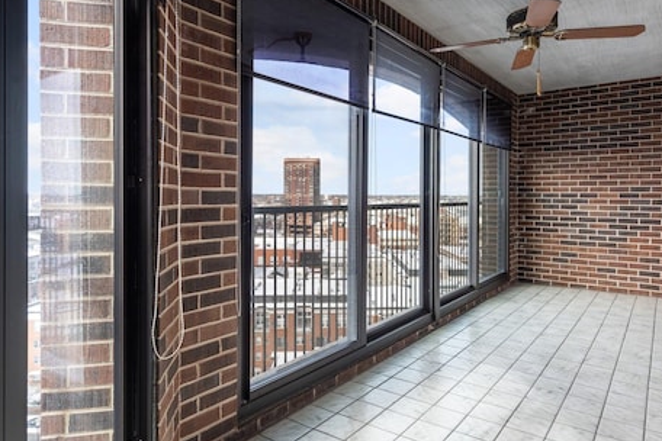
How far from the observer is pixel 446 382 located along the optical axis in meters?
3.03

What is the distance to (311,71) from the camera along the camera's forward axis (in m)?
2.57

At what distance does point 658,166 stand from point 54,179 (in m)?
6.21

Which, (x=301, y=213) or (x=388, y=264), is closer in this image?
(x=301, y=213)

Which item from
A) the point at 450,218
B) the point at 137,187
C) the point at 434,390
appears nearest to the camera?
the point at 137,187

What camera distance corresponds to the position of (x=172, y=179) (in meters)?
1.91

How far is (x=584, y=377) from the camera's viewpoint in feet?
10.0

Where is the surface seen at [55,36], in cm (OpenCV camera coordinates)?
(-76, -51, 129)

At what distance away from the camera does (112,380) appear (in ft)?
5.35

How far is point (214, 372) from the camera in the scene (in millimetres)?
2190

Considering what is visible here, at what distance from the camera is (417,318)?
13.0 feet

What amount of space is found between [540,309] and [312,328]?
287cm

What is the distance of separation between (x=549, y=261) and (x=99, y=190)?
19.3ft

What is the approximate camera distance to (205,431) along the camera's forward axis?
2176mm

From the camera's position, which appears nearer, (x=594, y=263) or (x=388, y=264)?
(x=388, y=264)

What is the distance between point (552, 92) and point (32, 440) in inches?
253

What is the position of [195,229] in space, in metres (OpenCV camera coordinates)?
(-0.60, 0.04, 2.07)

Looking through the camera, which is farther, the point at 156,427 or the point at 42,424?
the point at 156,427

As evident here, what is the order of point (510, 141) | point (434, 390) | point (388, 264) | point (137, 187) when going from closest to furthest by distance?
point (137, 187) < point (434, 390) < point (388, 264) < point (510, 141)

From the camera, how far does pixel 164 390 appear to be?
1.84 metres

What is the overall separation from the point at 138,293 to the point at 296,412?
1367mm

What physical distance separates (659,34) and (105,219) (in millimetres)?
4546

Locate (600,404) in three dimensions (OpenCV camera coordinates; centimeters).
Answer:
(163, 111, 267)
